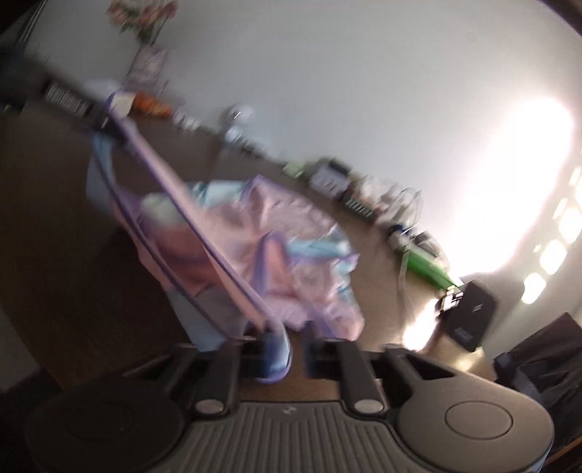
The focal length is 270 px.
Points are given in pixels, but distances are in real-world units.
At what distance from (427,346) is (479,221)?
0.641 meters

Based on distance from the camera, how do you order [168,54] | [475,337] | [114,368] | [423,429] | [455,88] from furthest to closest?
[168,54], [455,88], [475,337], [114,368], [423,429]

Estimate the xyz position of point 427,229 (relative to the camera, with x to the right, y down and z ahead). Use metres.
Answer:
(0.434, -0.104, 0.781)

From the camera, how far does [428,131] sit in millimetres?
668

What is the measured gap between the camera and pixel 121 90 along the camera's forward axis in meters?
0.484

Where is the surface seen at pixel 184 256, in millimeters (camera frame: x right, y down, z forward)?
(-81, -4, 195)

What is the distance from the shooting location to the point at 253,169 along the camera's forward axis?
0.620m

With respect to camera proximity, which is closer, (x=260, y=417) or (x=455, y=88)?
(x=260, y=417)

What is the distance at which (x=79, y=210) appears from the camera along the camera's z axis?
0.219 meters

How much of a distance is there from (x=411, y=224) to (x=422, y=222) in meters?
0.053

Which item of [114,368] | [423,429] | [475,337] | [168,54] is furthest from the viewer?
[168,54]

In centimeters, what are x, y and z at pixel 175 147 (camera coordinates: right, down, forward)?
(-25.1, -24.5, 50.7)

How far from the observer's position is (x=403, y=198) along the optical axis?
76.3cm

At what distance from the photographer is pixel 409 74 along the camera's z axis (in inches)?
23.94

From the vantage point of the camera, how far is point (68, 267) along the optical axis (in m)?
0.163

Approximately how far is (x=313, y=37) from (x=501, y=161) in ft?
2.343

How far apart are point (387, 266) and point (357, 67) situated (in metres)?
0.618

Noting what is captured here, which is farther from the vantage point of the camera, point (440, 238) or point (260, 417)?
point (440, 238)

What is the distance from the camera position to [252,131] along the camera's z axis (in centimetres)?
80.9

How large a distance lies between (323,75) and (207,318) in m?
0.811

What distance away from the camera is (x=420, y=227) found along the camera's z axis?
786 millimetres

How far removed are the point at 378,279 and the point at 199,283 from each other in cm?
30.4

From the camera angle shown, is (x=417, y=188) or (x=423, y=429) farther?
(x=417, y=188)
